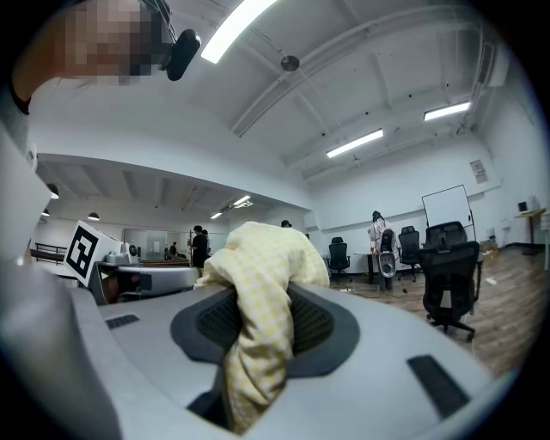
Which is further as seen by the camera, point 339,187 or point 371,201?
point 339,187

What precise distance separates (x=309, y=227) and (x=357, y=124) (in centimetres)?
289.4

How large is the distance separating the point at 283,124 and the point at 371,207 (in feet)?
9.344

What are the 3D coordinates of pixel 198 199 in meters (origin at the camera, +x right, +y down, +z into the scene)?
(-3.003, -0.853, 5.132)

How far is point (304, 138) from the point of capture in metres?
2.537

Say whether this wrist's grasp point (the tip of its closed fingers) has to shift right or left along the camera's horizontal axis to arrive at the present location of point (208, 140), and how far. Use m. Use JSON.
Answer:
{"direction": "left", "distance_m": 0.966}

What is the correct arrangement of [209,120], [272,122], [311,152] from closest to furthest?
[209,120], [272,122], [311,152]

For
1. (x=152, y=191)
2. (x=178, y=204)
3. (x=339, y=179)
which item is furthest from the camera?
(x=178, y=204)

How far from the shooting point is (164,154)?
51.00 inches

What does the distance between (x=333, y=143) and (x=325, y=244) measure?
269.9 cm

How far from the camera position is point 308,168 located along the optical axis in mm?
3495

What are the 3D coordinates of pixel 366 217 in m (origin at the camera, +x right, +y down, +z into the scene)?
(2.483, -0.048, 2.871)

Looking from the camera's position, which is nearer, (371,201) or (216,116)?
(216,116)

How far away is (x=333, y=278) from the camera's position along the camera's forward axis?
3133 millimetres

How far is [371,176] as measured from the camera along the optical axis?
9.056ft

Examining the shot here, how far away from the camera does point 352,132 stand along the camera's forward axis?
7.151ft

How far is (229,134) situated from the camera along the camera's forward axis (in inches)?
82.24

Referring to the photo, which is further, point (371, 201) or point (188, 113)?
point (371, 201)

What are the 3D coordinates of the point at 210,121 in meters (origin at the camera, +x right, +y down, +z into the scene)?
(-1.022, -1.724, 1.849)

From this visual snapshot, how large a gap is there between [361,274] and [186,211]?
7.459 m

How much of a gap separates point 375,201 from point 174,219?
7.771m

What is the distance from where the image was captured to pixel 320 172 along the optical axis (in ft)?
11.136

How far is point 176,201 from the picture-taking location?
16.749 feet

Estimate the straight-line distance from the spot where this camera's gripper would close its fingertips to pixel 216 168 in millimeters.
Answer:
2072

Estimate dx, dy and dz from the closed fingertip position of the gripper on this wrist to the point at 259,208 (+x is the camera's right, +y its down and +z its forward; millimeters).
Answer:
(-431, -538, 5401)

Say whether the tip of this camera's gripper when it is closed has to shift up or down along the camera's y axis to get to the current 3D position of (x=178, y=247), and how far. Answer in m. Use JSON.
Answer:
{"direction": "down", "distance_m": 1.379}

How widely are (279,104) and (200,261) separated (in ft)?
11.713
